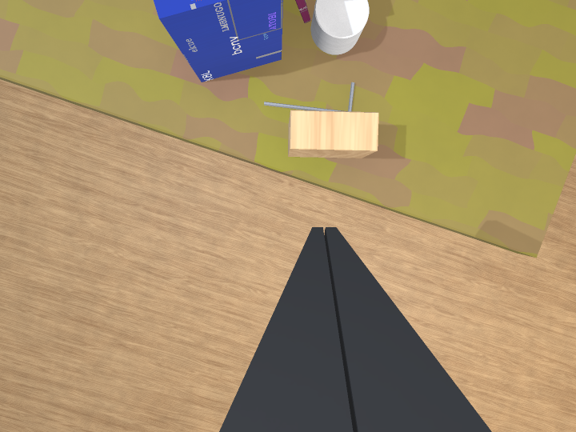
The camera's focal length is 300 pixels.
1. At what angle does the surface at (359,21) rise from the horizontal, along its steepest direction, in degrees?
0
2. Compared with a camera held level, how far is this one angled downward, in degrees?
86
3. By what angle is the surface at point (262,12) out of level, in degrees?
90
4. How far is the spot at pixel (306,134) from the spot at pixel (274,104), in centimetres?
6.6
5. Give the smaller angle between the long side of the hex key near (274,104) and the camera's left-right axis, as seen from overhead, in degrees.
6
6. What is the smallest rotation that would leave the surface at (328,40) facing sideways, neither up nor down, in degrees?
0
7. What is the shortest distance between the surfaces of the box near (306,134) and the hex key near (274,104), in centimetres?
1.0
